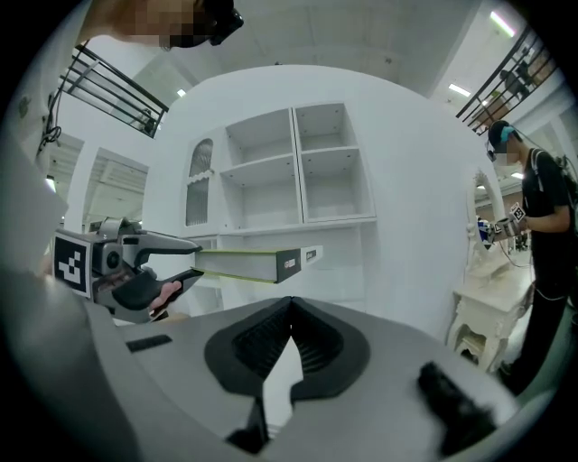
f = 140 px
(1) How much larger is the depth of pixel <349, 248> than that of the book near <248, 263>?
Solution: 583mm.
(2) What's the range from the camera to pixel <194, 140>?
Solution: 706mm.
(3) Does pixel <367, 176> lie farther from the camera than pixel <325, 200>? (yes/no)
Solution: No.
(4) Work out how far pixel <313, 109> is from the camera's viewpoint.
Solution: 590mm.
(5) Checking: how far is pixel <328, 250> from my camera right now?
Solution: 745mm.
